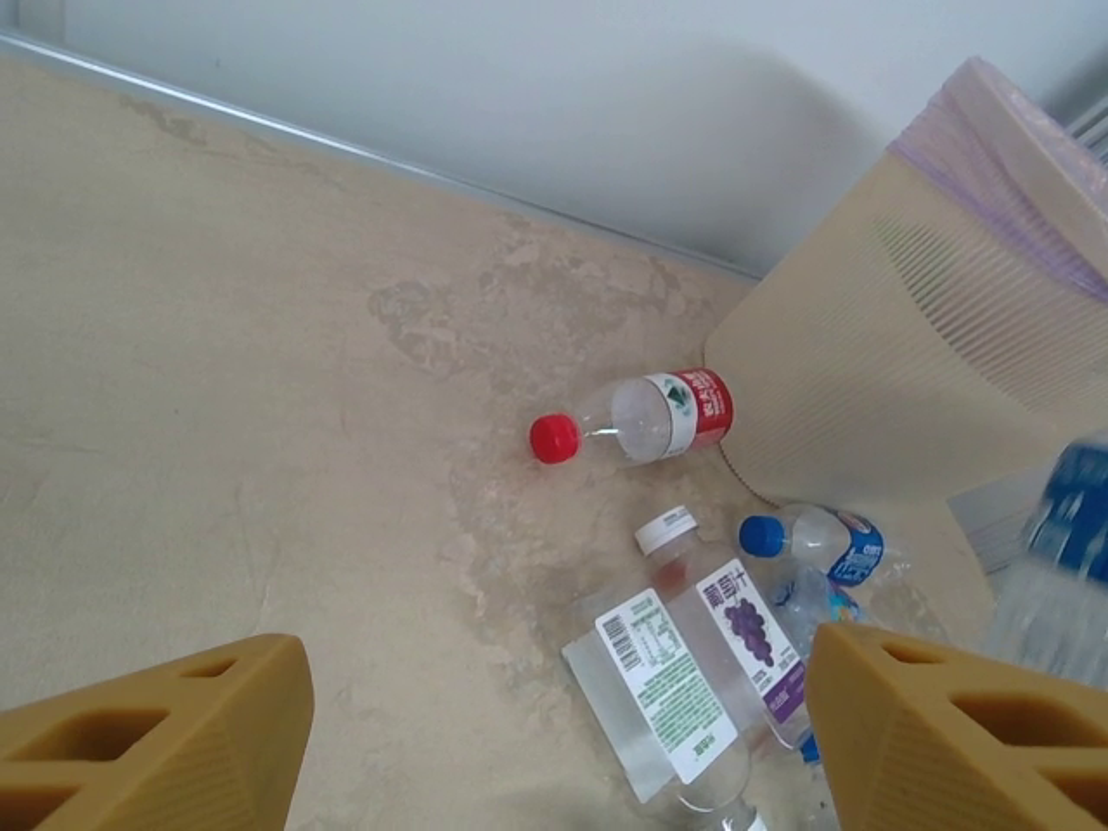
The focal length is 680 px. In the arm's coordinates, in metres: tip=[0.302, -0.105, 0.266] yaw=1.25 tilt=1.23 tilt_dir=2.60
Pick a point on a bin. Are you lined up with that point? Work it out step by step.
Bin: pixel (920, 364)
Going straight down, the gripper lands: below the picture
Error right in the picture ≈ 0.328 m
Error up in the picture ≈ 0.283 m
Picture right, in the arm's axes = (cos(yaw), sin(yaw)) = (cos(1.25), sin(1.25)) = (0.315, 0.949)
Picture up, in the arm's axes = (-sin(yaw), cos(yaw)) = (-0.949, 0.315)
Move = error right · picture right + error up · picture up = 0.328 · (0.315, 0.949) + 0.283 · (-0.949, 0.315) = (-0.165, 0.400) m
Goal = tip + move = (0.302, -0.105) + (-0.165, 0.400) = (0.137, 0.295) m
Distance to move = √((-0.165)² + 0.400²) = 0.433 m
Lined up (within 0.02 m)? 0.433 ≥ 0.02, so no
